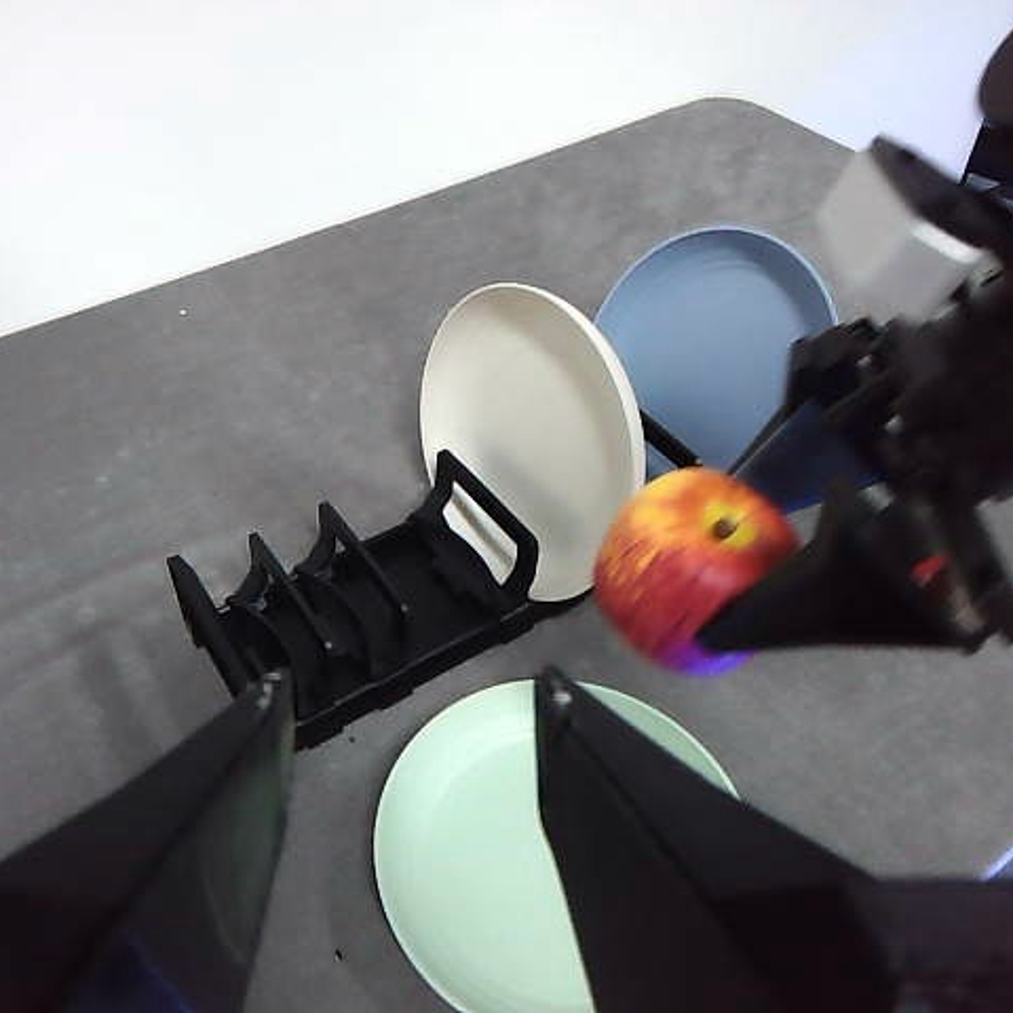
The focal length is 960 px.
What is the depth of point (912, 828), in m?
0.532
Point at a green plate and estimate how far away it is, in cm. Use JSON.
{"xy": [467, 876], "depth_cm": 51.7}
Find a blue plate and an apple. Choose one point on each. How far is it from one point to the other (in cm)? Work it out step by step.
Blue plate: pixel (701, 321), depth ~ 67.2 cm
Apple: pixel (697, 537), depth ~ 33.2 cm
Gap in the image plane ~ 17.4 cm
Depth gap = 67.2 - 33.2 = 34.0 cm
Distance = sqrt(gap in the image plane**2 + depth gap**2) = sqrt(17.4**2 + 34.0**2) = 38.2 cm
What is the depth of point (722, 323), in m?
0.661
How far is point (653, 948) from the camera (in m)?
0.088
